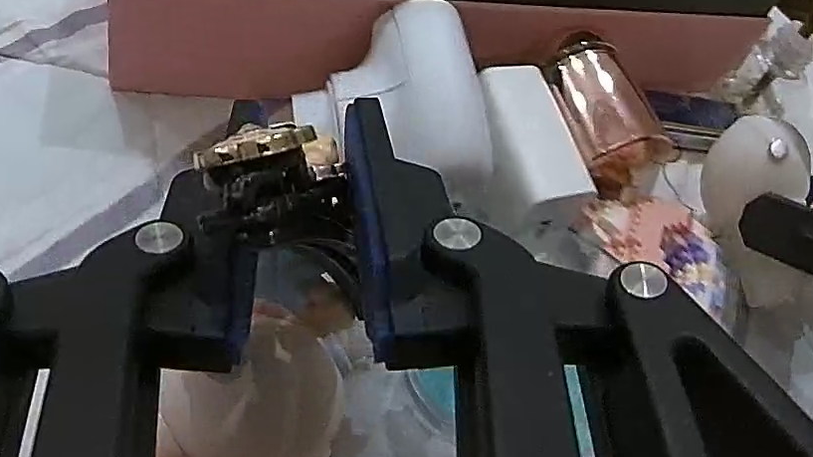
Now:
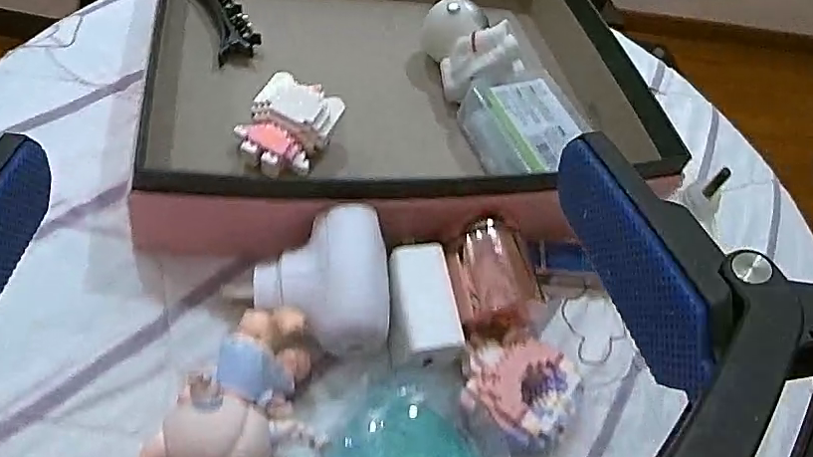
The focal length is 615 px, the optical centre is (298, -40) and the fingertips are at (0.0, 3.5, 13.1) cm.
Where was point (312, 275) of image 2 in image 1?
[383, 93]
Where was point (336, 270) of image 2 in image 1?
[419, 83]
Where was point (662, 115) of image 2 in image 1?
out of view
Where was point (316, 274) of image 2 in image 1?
[389, 91]
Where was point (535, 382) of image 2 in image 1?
[671, 252]
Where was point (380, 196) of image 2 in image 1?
out of view
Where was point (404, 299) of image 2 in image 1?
[509, 131]
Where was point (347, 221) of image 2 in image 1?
[424, 19]
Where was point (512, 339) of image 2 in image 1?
[630, 199]
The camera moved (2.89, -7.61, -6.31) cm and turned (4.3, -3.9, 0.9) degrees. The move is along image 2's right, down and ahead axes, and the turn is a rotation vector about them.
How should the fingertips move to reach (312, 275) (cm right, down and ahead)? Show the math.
Match in image 1: (383, 93)
Lens distortion: too large to triangulate
Estimated depth: about 21.8 cm
Right of the camera: about 0.5 cm
Down from the camera: about 12.3 cm
Offset = (right, down, depth) - fingertips = (0.5, 12.3, 21.8) - (0.0, 3.5, 13.1) = (0.5, 8.8, 8.7) cm
Would closing now pinch that exact spot? no
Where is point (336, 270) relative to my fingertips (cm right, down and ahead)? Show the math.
Match in image 1: (419, 83)
Lens distortion: too large to triangulate
Estimated depth: about 21.6 cm
Right of the camera: about 1.5 cm
Down from the camera: about 12.0 cm
Offset = (right, down, depth) - fingertips = (1.5, 12.0, 21.6) - (0.0, 3.5, 13.1) = (1.5, 8.5, 8.5) cm
Would closing now pinch that exact spot? no
